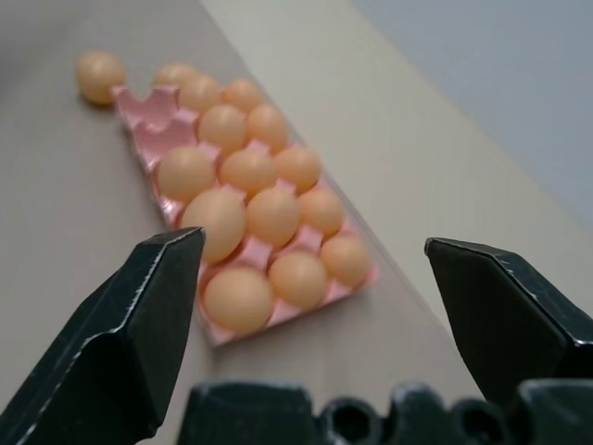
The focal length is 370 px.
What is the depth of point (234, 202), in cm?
23.8
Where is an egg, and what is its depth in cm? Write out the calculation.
Location: (217, 210)
Edge pixels: (198, 195), (235, 248)
Span in the image = √((235 − 198)² + (248 − 195)²) = 65 px
Real span ≈ 4.2 cm
Distance = focal length × real span / span in the image = 370 × 4.2 / 65 = 23.9 cm
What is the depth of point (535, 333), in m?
0.062
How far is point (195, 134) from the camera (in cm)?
30.1
